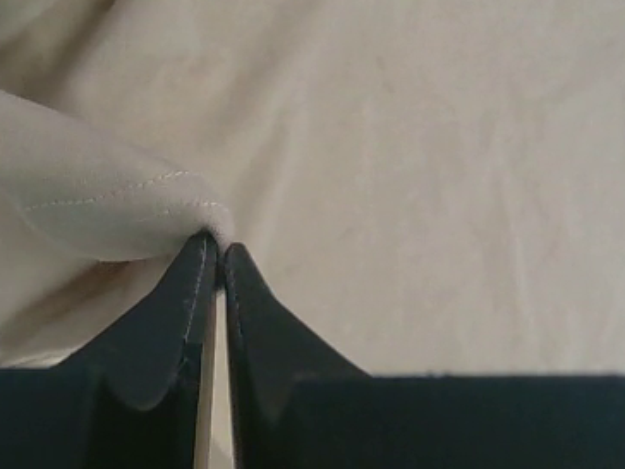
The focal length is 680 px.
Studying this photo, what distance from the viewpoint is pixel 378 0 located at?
0.295 metres

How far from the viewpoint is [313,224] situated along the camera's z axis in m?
0.315

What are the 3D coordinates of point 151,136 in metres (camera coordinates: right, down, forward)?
(-0.065, -0.039, 0.266)

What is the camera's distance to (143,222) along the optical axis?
14.3 cm

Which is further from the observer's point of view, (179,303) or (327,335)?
(327,335)

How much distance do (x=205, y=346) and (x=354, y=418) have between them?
61 mm

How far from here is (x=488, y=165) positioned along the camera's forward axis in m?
0.354

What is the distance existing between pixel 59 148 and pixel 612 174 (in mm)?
341

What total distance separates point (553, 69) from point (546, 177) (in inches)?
2.26

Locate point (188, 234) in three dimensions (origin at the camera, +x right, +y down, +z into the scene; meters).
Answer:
(-0.027, 0.000, 0.145)

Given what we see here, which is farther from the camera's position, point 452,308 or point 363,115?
point 452,308

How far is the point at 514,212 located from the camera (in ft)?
1.221

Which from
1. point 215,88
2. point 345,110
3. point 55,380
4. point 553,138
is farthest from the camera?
point 553,138

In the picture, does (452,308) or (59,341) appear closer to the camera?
(59,341)

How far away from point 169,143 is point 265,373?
20.5 centimetres

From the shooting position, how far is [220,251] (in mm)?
143

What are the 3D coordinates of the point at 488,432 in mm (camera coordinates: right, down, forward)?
(8, 9, 35)

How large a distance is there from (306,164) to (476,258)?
118 mm

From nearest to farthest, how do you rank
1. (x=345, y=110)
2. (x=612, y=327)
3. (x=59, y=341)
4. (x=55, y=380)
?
(x=55, y=380) < (x=59, y=341) < (x=345, y=110) < (x=612, y=327)

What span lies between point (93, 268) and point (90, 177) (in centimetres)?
6.6

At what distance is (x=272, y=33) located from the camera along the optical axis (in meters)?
0.276

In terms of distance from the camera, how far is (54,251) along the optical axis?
0.621 feet

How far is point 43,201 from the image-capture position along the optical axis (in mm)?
141
